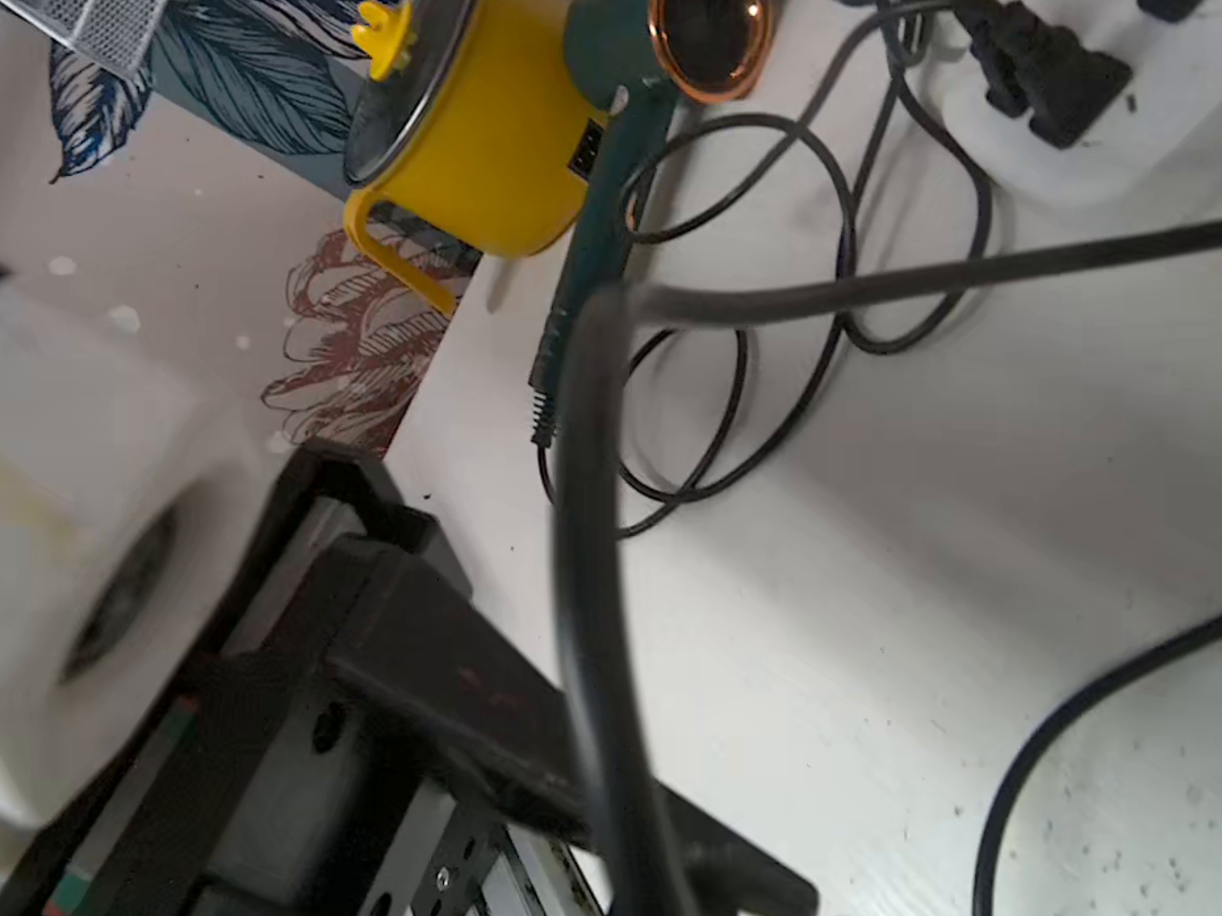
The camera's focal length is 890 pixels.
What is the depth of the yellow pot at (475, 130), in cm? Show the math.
Actual size ≈ 16.8 cm
Edge pixels: (346, 217), (561, 34)
Apparent size = √((561 − 346)² + (217 − 34)²) = 282 px
Distance from the camera = focal length × actual size / apparent size = 890 × 16.8 / 282 = 53.0 cm
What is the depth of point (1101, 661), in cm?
24.8
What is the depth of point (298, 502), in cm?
15.2
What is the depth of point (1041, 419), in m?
0.286
